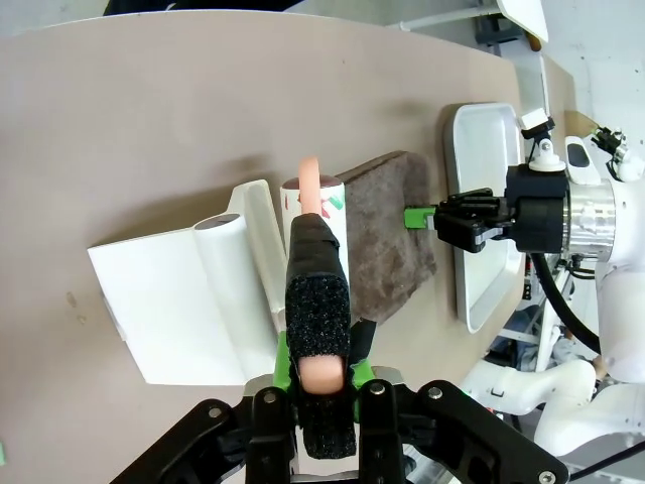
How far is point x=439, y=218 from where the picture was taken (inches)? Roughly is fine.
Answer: About 14 in
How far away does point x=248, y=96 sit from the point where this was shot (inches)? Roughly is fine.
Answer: About 10 in
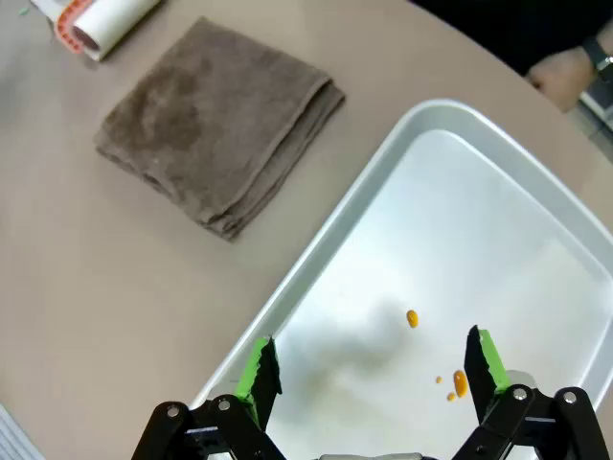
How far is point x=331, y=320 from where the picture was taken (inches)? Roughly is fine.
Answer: About 9 in
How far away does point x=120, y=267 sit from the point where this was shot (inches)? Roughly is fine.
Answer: About 10 in
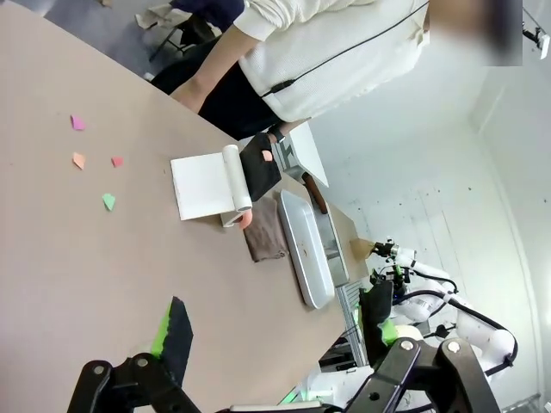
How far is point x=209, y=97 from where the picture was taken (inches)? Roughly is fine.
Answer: About 31 in
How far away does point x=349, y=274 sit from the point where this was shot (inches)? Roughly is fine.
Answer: About 90 in
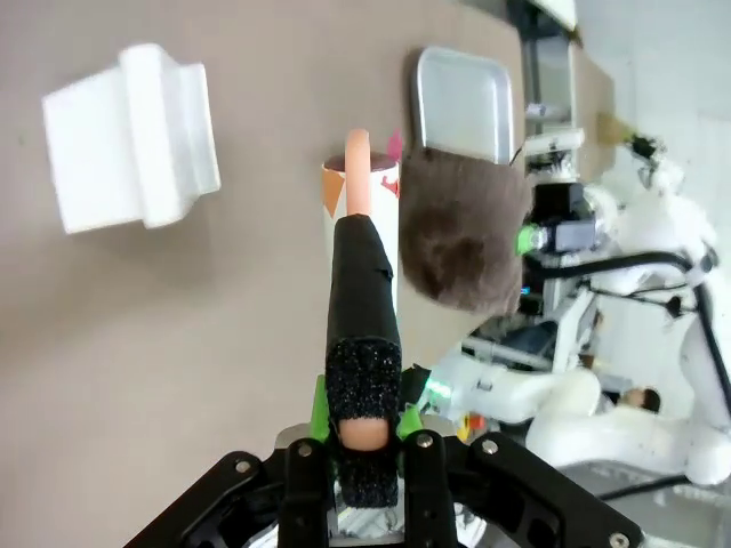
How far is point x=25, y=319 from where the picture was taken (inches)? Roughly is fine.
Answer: About 9 in
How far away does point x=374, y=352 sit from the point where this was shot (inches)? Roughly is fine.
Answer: About 4 in
